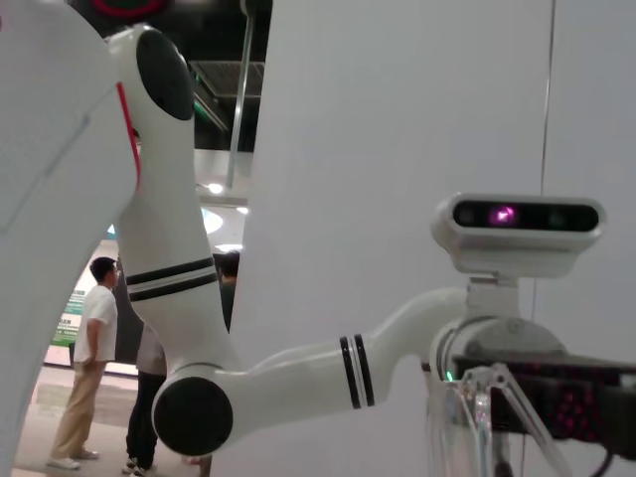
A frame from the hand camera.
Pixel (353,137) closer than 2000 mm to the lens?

yep

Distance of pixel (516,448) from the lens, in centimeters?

It's 73.5 cm away.

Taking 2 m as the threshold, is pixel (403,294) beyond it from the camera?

nope

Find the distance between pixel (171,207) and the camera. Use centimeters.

About 44.6 cm from the camera.

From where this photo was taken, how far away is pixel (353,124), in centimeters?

Somewhere near 83.3 cm.

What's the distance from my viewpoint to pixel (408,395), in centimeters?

Depth: 76.9 cm.

